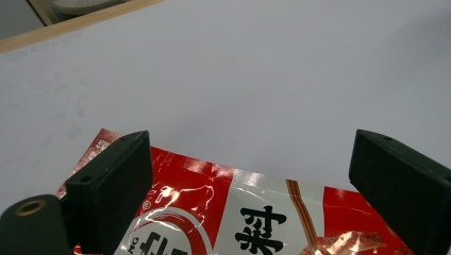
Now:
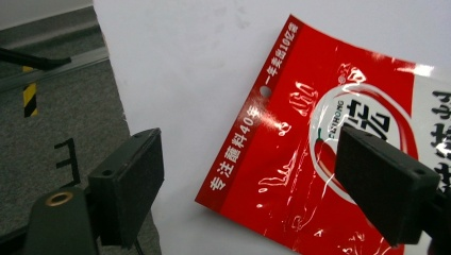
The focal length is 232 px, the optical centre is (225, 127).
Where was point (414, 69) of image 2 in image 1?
[232, 178]
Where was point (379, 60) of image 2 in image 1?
[198, 169]
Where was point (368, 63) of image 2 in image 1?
[184, 176]
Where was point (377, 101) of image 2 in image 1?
[180, 230]
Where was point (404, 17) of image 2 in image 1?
[246, 103]
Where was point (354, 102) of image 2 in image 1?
[152, 236]
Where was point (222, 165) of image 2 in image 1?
out of view
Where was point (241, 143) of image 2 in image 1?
out of view
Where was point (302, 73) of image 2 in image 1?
hidden
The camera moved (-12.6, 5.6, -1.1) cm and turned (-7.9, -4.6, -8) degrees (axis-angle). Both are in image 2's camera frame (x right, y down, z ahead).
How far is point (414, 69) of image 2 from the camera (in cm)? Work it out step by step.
Same point in image 1: (232, 178)
Lens distortion: small
Without the rotation = (232, 178) rotated by (7.9, 4.6, 8) degrees = (245, 147)
Parallax in x = 245 - 414 = -169 px
Pixels from centre = 245 - 225 = 20 px
Depth = (focal length * move right - pixels from centre * move ahead) / parallax = (232 * (-12.6) - 20 * (-1.1)) / (-169) = (-2923.2 - (-22)) / (-169) = -2901.2 / (-169) = 17.2 cm
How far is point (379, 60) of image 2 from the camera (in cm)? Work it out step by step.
Same point in image 1: (198, 169)
Lens distortion: small
Without the rotation = (198, 169) rotated by (7.9, 4.6, 8) degrees = (214, 134)
Parallax in x = 214 - 379 = -165 px
Pixels from centre = 214 - 225 = -11 px
Depth = (focal length * move right - pixels from centre * move ahead) / parallax = (232 * (-12.6) - (-11) * (-1.1)) / (-165) = (-2923.2 - 12.1) / (-165) = -2935.3 / (-165) = 17.8 cm
